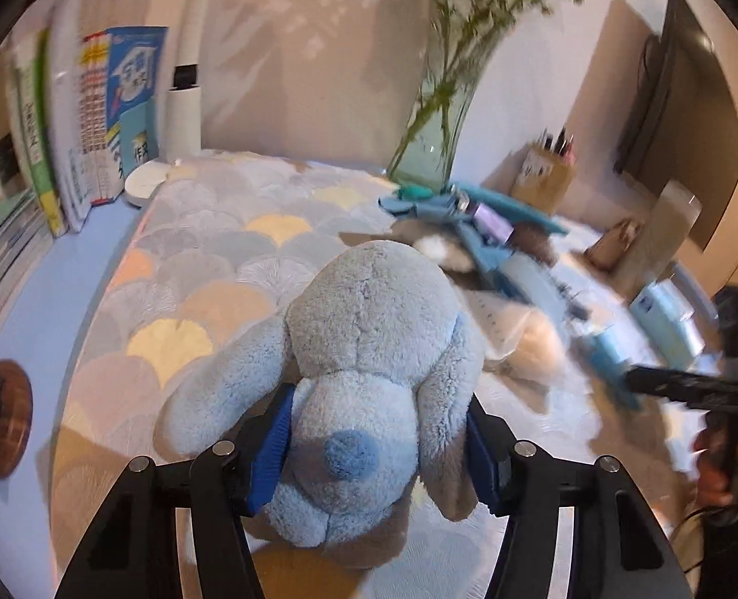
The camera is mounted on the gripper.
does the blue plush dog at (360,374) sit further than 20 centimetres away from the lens no
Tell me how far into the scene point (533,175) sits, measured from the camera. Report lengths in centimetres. 42.7 centimetres
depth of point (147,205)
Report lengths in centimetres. 21.8 centimetres
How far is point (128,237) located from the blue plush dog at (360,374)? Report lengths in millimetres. 231 millimetres
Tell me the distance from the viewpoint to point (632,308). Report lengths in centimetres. 30.6 centimetres
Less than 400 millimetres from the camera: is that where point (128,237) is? yes
